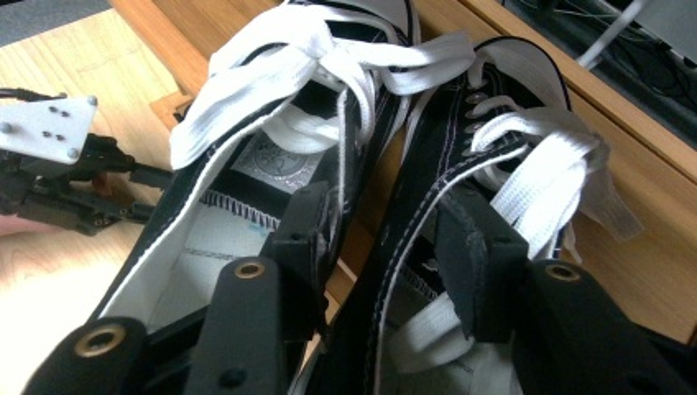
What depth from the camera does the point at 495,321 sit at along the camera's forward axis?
7.7cm

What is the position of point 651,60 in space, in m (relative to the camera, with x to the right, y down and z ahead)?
(1.355, -0.610, 1.583)

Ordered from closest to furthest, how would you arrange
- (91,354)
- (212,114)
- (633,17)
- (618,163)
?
1. (91,354)
2. (212,114)
3. (618,163)
4. (633,17)

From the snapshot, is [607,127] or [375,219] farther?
[607,127]

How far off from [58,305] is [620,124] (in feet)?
1.540

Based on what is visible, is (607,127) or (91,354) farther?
(607,127)

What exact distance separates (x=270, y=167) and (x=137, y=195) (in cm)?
28.3

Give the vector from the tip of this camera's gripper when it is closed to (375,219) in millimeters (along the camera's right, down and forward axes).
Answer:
(5, 5, 69)

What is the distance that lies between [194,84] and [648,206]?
27.8 cm

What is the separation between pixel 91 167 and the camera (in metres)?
0.316

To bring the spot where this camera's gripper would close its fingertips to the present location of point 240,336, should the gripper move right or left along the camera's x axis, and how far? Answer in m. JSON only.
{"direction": "left", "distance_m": 0.025}

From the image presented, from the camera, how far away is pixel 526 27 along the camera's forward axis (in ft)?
0.895

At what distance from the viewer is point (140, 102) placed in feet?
1.354

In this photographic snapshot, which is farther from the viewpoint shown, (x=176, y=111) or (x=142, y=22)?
(x=176, y=111)

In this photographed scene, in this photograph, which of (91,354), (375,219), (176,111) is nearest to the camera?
(91,354)

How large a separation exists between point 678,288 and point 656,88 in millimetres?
1877

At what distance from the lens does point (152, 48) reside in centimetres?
21.3

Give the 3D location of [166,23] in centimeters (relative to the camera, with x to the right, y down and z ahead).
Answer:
(-11.2, -10.7, 21.9)

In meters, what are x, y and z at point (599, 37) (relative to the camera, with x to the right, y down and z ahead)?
(1.107, -0.704, 1.561)

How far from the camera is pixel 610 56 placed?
1.593 m

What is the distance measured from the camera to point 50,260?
12.90 inches

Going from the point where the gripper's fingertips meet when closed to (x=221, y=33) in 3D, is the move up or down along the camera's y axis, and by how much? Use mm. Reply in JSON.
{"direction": "up", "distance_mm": 111}

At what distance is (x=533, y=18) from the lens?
1.581m

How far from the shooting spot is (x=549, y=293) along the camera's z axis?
64 mm

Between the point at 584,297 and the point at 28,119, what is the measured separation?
1.026ft

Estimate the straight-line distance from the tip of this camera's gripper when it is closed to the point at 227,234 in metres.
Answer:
0.065

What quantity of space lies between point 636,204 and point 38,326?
0.461 m
